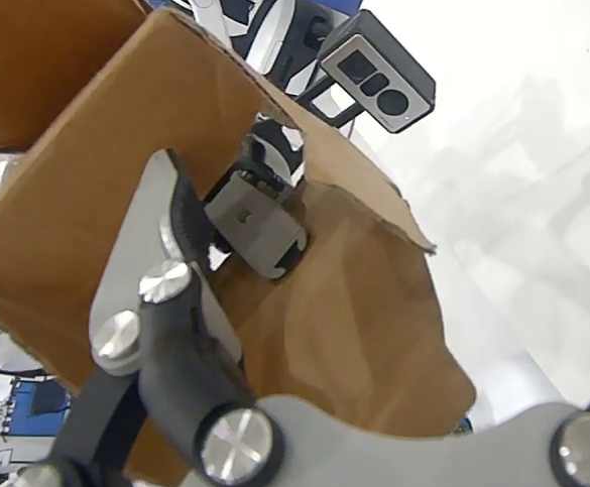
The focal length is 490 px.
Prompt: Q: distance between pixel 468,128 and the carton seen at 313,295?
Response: 297 millimetres

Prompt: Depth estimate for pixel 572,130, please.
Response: 298 millimetres

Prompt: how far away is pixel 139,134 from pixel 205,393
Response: 71 millimetres

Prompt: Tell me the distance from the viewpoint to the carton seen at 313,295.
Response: 164 millimetres

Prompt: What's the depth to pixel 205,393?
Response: 80 millimetres

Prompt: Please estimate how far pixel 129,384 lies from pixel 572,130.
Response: 312 millimetres

